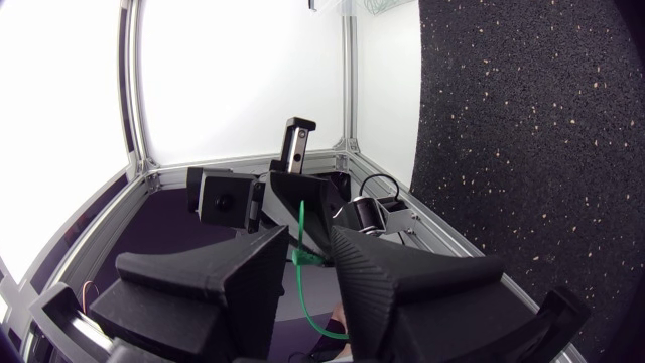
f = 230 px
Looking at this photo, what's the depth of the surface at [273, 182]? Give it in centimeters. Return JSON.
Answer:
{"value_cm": 16.7}
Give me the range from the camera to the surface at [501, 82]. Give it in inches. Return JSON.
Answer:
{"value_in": 8.7}
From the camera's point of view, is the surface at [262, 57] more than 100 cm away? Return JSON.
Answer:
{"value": false}
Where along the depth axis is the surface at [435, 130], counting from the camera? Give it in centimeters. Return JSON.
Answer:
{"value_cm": 38.6}
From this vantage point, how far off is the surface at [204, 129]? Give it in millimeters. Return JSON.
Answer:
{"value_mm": 706}
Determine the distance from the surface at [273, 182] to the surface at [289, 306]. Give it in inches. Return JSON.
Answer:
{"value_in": 57.9}
